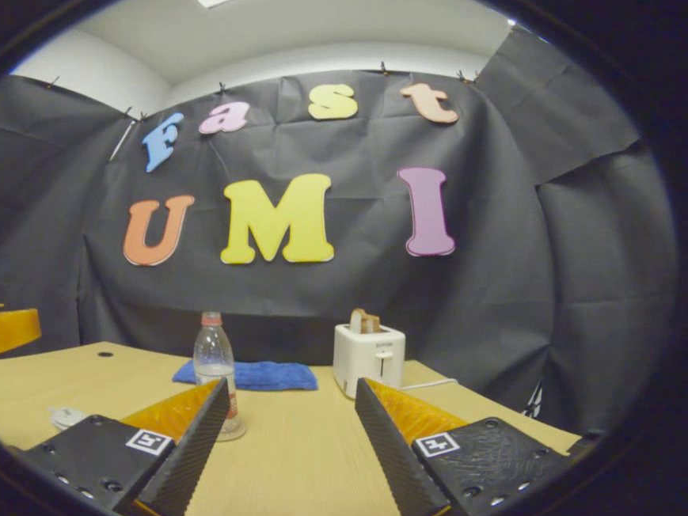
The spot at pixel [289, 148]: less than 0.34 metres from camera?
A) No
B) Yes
A
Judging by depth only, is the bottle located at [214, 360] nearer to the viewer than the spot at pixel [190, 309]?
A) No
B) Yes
B
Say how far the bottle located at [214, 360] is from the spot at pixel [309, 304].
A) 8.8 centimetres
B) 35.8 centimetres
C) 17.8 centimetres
B
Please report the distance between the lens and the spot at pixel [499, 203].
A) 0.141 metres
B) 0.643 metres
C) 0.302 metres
B
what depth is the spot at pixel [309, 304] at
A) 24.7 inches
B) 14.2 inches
A
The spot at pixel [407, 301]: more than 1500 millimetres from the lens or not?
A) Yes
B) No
B
